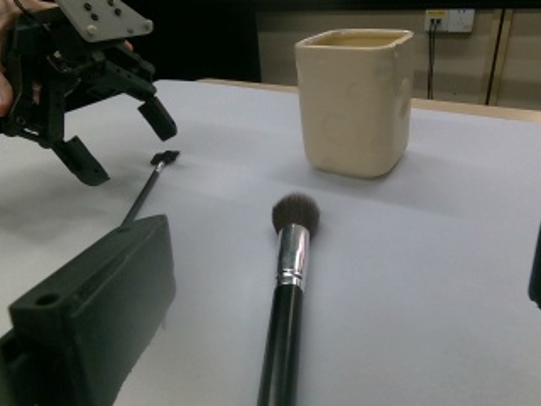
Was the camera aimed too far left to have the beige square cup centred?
yes
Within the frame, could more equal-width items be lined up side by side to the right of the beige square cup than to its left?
no
